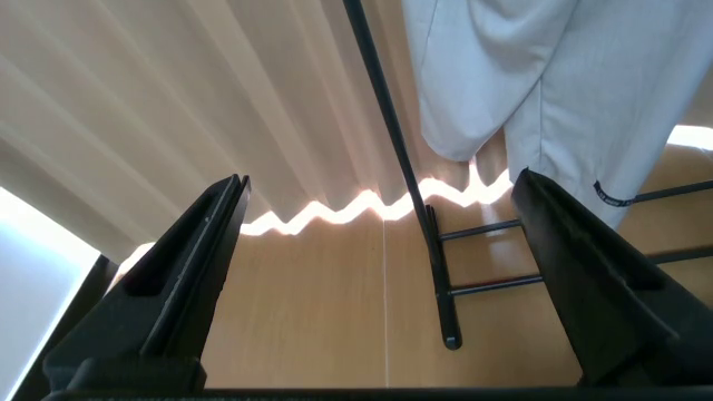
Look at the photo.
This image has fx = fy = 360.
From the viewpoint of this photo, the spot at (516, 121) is 0.626 m away.
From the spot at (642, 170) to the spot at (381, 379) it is 0.621 m.
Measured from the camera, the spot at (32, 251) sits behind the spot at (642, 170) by 0.594 m.
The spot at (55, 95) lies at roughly 0.814 m from the camera.
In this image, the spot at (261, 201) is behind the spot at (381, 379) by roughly 0.292 m.
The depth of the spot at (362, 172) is 1.008 m.
